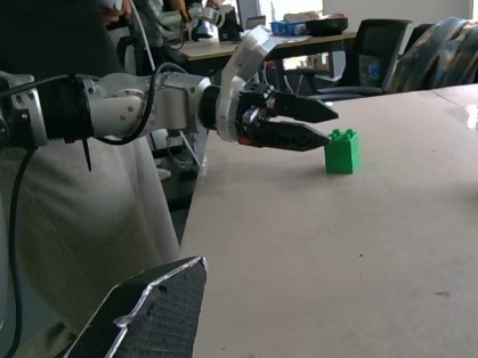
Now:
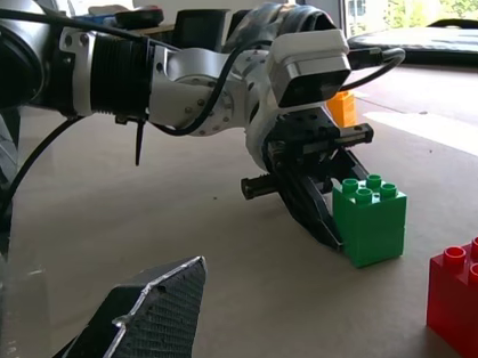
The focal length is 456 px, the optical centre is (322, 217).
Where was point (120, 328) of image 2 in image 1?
on the gripper
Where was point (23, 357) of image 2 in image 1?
out of view
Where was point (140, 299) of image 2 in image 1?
on the gripper
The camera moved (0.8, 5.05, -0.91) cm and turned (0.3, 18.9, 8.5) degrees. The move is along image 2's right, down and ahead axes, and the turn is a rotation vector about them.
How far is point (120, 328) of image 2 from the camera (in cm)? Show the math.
In image 1: it moves with the camera, so can't triangulate
Depth by eye ≈ 6.7 cm
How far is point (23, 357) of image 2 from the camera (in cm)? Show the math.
In image 1: out of view, so can't triangulate
Depth by eye ≈ 20.9 cm
